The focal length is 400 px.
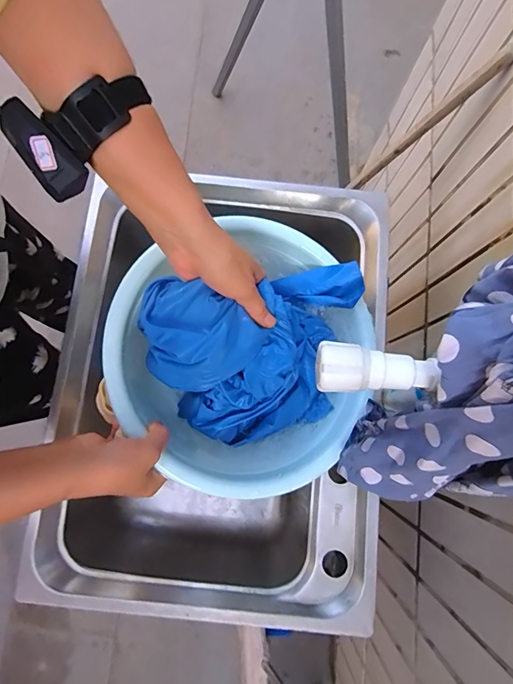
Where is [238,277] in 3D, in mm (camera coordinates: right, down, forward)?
(-17, -60, 375)

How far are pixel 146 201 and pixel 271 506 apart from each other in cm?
52.9

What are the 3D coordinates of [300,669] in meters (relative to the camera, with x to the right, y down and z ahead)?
(0.118, 0.885, 1.084)

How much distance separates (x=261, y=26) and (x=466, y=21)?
1.04 meters

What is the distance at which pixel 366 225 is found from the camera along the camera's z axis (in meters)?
0.58

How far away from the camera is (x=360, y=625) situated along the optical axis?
1.562 ft

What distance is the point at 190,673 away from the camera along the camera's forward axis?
1112mm

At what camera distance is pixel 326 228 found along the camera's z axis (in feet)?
1.99

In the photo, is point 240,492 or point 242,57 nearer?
point 240,492

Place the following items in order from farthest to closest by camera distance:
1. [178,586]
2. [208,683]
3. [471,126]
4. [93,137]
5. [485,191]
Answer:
1. [208,683]
2. [471,126]
3. [485,191]
4. [178,586]
5. [93,137]

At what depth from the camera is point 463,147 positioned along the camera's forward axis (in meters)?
0.65

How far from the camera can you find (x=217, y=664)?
1.12 meters

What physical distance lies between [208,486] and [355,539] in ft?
0.68

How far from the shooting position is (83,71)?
29.3cm

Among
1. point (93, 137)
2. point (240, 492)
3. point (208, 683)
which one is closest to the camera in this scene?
point (93, 137)

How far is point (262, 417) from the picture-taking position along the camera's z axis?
0.52 m

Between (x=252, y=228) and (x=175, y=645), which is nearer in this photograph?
(x=252, y=228)

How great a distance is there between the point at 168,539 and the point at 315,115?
1465 mm

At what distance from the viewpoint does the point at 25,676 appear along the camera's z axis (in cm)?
115.2

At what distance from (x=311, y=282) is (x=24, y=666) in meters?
1.41

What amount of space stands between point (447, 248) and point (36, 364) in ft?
2.26

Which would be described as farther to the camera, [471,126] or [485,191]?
[471,126]

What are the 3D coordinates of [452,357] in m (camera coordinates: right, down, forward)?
(0.111, 0.009, 0.227)
